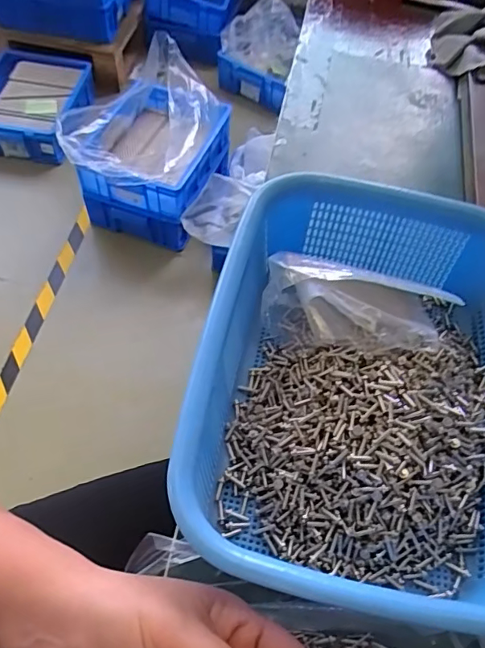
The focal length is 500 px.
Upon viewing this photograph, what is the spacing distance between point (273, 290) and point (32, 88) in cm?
170.6

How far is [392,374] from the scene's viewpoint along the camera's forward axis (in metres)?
0.312

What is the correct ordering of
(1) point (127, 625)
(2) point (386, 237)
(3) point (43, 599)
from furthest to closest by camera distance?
(2) point (386, 237)
(3) point (43, 599)
(1) point (127, 625)

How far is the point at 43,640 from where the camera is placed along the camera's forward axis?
21.6 centimetres

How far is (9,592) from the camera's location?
22.9cm

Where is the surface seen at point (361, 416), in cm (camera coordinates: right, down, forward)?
(7.2, 5.8, 29.6)

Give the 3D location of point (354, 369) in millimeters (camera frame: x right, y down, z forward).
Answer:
(73, 31, 322)

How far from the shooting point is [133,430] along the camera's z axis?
133.8cm

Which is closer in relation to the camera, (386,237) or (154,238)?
(386,237)

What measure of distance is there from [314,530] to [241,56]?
1884mm

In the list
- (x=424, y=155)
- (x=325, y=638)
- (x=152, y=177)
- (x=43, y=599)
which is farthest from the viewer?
(x=152, y=177)

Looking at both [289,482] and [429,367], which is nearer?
[289,482]

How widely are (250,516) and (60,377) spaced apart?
1.062 metres

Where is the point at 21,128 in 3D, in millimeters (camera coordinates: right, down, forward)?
(-670, -571, 1642)

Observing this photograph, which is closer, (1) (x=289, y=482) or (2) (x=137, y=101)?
(1) (x=289, y=482)

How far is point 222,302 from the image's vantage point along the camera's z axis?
31.2cm

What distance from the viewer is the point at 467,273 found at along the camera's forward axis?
38.7 centimetres

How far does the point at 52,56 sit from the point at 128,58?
260 mm

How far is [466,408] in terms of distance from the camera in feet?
1.037

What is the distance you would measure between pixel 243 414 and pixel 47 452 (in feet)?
3.706

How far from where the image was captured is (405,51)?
0.660 meters

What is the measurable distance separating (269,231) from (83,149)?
112.6cm

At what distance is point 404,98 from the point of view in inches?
23.44
